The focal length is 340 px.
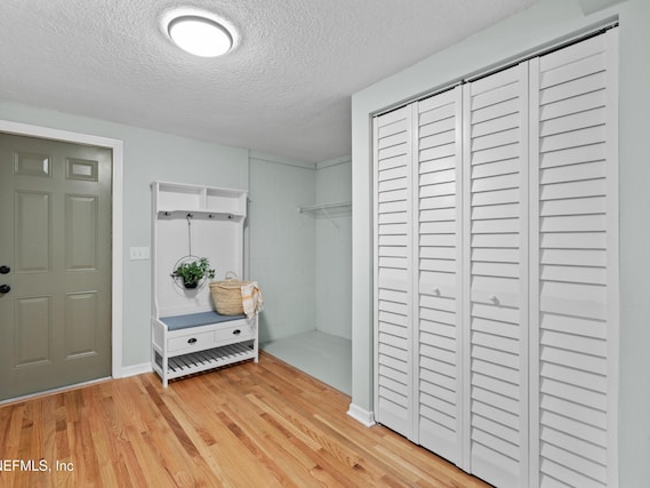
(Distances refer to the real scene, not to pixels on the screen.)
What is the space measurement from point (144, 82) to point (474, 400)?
2.72 metres

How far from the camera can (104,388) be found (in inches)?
107

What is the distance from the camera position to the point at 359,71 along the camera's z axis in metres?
2.07

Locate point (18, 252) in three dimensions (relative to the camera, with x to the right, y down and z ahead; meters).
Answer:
(-2.33, 0.06, 2.47)

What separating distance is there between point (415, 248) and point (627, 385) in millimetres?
1057

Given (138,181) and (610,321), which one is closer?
(610,321)

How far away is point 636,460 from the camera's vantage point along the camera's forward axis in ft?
4.24

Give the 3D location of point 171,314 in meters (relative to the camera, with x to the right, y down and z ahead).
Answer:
(-1.48, 0.68, 3.20)

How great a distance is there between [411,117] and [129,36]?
61.7 inches

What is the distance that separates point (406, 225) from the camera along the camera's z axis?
2062mm

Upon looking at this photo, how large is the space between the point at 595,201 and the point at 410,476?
1566mm

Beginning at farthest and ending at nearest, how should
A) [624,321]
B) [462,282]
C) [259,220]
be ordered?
[259,220] > [462,282] > [624,321]

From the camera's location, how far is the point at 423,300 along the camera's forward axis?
1.99 metres

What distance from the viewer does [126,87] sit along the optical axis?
2218 millimetres

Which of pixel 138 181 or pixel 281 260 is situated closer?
pixel 138 181

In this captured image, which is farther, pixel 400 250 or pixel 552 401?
pixel 400 250

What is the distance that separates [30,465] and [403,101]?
2.94 metres

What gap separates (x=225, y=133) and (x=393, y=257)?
6.87 feet

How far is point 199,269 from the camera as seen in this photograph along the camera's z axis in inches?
128

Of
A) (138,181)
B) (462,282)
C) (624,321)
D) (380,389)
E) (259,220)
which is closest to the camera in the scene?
(624,321)

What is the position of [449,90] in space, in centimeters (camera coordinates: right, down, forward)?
(68, -84, 187)

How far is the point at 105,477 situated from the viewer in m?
1.69

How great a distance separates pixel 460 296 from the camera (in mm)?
1814
